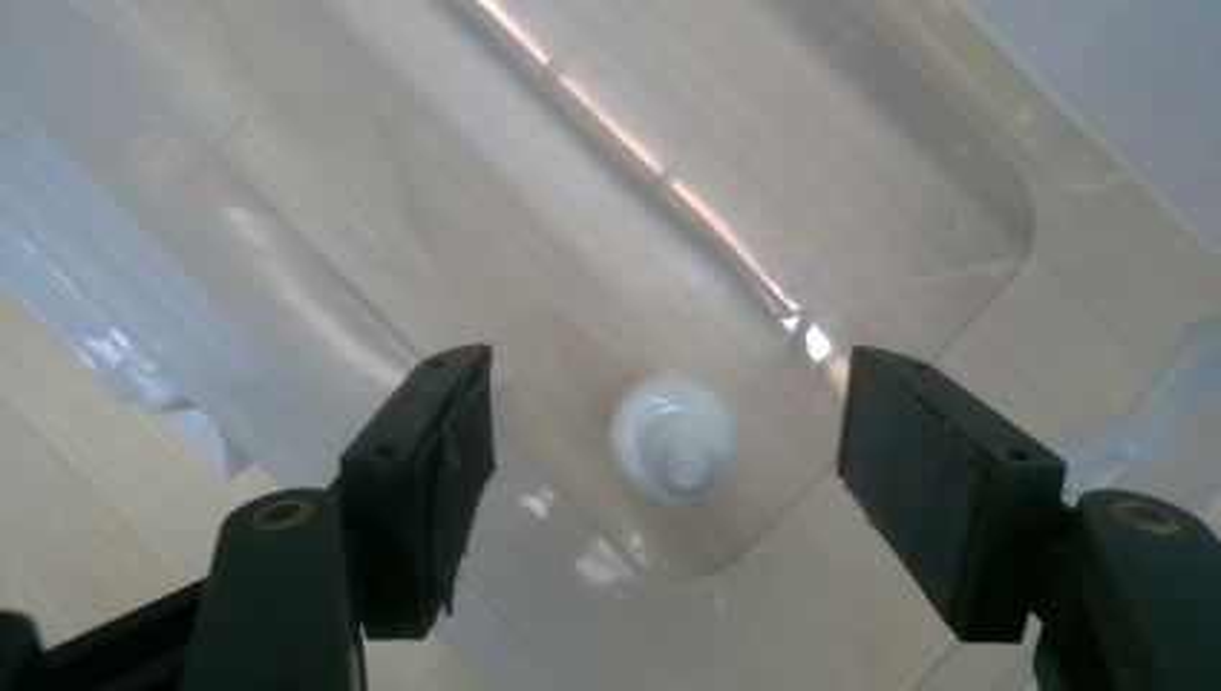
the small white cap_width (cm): 4.1
